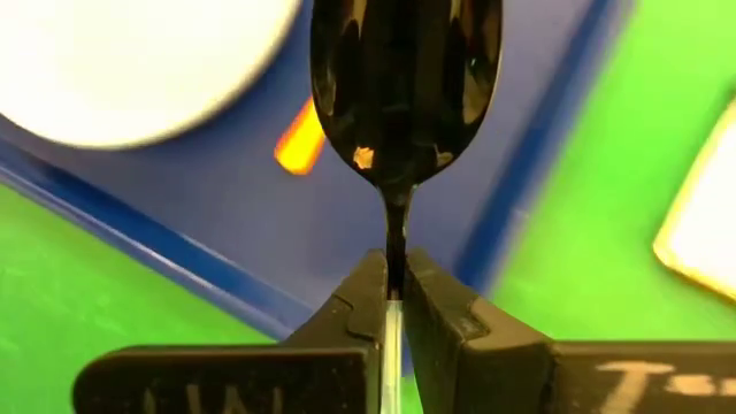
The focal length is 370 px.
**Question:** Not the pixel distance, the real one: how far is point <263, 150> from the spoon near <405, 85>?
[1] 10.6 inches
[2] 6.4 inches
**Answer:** 2

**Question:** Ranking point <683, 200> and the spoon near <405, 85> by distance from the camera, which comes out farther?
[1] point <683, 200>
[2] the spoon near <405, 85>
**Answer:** 1

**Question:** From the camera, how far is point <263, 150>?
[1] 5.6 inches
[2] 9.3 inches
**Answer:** 2

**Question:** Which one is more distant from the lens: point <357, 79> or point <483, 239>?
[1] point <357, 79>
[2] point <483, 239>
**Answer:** 2

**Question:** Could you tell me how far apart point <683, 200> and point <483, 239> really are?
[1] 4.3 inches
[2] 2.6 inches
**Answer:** 1

